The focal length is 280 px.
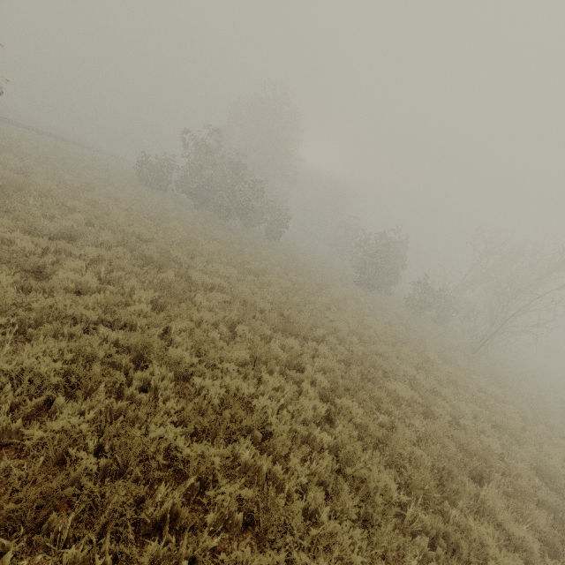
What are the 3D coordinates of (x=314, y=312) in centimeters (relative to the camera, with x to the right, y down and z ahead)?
(141, 133, 1233)

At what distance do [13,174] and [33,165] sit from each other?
12.9 feet

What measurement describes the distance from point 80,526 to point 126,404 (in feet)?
5.64

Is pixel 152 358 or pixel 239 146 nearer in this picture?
pixel 152 358

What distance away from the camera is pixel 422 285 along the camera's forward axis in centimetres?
2638

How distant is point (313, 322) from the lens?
10672mm

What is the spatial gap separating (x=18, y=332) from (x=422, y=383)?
1095 cm

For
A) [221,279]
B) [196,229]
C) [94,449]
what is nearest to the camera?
[94,449]

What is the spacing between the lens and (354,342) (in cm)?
1101

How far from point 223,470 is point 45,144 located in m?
32.7

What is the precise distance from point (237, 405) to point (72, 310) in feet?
11.6

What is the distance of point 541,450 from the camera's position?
8875mm

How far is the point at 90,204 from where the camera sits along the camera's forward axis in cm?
1232

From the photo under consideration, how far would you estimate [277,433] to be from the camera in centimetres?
487

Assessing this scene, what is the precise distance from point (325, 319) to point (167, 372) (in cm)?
853

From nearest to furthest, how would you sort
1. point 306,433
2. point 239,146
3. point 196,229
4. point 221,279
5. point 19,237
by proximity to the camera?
1. point 306,433
2. point 19,237
3. point 221,279
4. point 196,229
5. point 239,146

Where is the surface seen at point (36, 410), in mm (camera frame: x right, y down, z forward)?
(-3279, 1713, 3768)

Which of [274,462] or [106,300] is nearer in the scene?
[274,462]

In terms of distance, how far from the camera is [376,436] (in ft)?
20.4

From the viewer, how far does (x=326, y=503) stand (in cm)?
410

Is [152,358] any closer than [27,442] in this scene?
No
